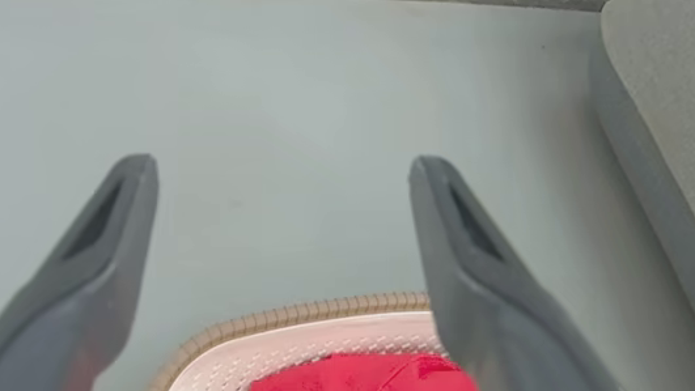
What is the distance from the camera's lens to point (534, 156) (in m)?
0.695

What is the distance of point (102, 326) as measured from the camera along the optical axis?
84 millimetres

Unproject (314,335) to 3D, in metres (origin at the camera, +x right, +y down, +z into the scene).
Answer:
(-0.021, 0.085, 0.400)

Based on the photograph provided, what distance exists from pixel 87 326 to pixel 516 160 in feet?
2.094

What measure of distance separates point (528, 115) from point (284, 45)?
0.904ft

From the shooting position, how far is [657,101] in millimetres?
593

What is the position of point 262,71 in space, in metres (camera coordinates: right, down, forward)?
(-0.084, -0.123, 0.623)

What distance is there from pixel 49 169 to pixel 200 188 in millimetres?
126

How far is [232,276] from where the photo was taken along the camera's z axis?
1.690 ft

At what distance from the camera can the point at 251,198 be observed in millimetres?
555

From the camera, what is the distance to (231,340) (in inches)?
13.77

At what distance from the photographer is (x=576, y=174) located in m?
0.701

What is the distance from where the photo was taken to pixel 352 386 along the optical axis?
41.9cm

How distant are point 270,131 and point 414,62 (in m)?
0.198

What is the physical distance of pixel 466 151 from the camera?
664 mm

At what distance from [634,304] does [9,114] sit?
0.589 m

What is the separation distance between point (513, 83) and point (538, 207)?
0.516 ft

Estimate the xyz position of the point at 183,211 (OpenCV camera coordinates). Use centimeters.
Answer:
(-13.6, 1.3, 52.5)
